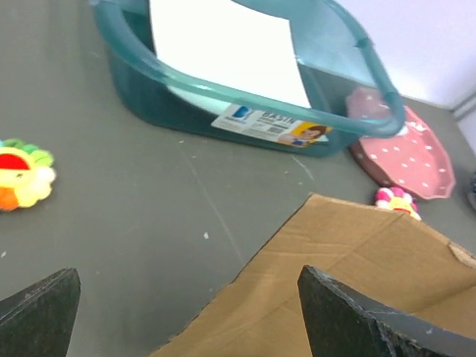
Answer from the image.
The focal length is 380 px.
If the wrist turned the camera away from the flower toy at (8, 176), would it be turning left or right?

Right.

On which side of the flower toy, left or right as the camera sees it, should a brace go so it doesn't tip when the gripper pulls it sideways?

Right.

